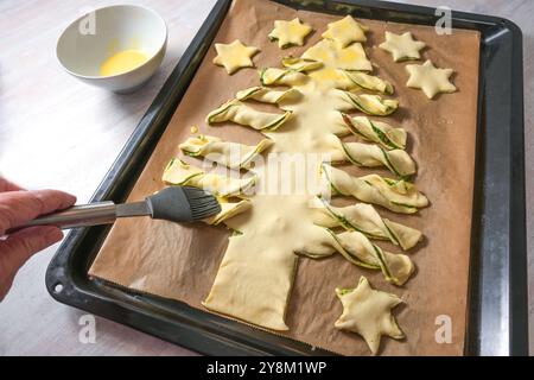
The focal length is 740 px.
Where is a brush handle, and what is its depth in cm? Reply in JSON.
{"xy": [78, 216], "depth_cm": 54.9}
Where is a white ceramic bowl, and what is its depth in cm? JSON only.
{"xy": [110, 42], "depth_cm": 73.9}
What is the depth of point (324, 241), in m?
0.594
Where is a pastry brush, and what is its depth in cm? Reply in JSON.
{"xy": [151, 206], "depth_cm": 58.8}
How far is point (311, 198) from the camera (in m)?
0.624
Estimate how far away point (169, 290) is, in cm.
58.0
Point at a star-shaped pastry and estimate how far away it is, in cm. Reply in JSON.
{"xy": [368, 314], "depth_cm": 55.7}
